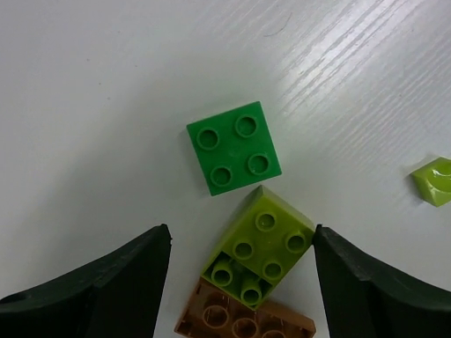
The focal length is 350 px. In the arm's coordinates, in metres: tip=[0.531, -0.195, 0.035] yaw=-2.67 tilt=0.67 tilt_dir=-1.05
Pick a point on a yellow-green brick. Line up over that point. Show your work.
Yellow-green brick: pixel (261, 248)
Where the gripper would land: (240, 235)
Error right in the image ≈ 0.009 m
Error up in the image ≈ -0.004 m
Image right, in the arm's axes = (cos(yaw), sin(yaw)) = (cos(-2.67), sin(-2.67)) = (-0.891, -0.454)
Image up, in the arm's axes = (-sin(yaw), cos(yaw)) = (0.454, -0.891)
Move = error right × image right + error up × image up = 0.009 × (-0.891, -0.454) + (-0.004) × (0.454, -0.891) = (-0.010, -0.001) m
Goal = tip + move = (0.531, -0.195) + (-0.010, -0.001) = (0.521, -0.196) m
Distance to move = √((-0.010)² + (-0.001)²) = 0.010 m
Already lined up (within 0.02 m)? 0.010 < 0.02, so yes
